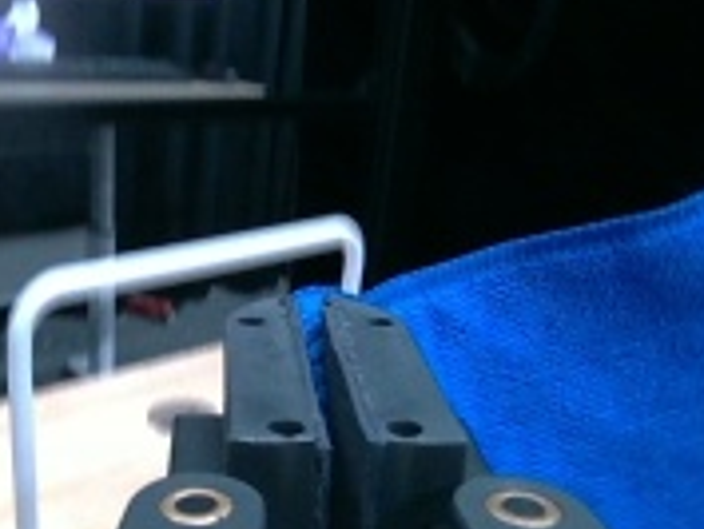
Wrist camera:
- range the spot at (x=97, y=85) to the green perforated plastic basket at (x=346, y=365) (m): No green perforated plastic basket visible.
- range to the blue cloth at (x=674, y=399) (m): 0.23
